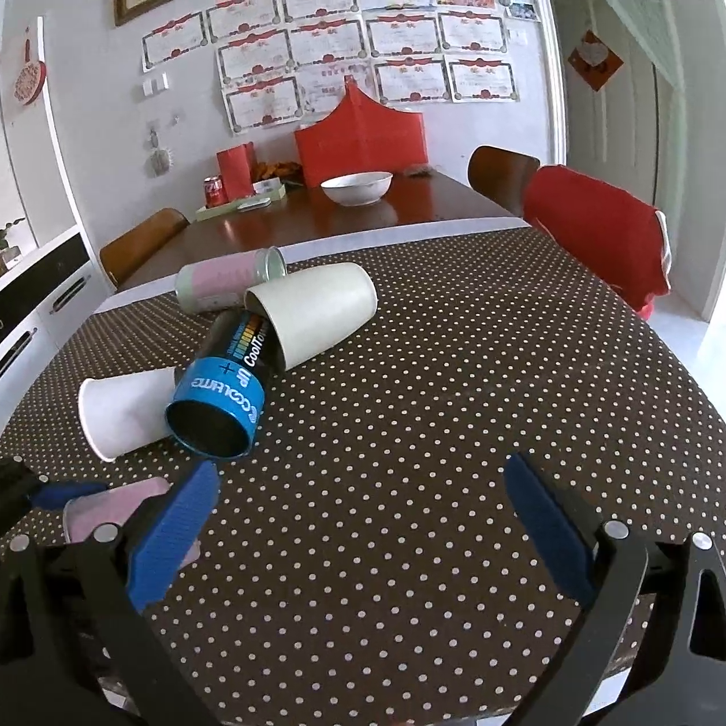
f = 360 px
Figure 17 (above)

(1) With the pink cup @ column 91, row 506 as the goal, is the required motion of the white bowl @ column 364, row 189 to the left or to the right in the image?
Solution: left
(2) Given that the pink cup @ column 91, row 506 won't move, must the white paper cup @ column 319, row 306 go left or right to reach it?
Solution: left
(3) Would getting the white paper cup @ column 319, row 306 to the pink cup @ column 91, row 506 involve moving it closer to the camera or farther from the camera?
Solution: closer
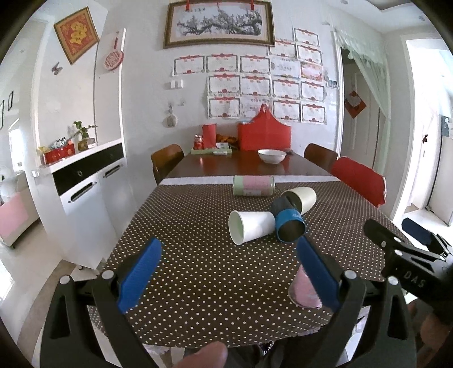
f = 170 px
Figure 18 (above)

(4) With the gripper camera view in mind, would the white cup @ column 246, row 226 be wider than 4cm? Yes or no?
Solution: yes
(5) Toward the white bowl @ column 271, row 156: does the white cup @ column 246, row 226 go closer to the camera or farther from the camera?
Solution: farther
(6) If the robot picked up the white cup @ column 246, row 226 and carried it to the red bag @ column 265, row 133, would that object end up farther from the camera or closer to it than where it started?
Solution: farther
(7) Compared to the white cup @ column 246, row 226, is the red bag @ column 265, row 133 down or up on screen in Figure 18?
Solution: up
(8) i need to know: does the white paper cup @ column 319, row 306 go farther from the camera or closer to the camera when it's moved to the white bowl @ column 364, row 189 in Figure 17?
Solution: farther
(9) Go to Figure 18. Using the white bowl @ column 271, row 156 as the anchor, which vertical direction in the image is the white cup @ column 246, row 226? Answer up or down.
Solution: down
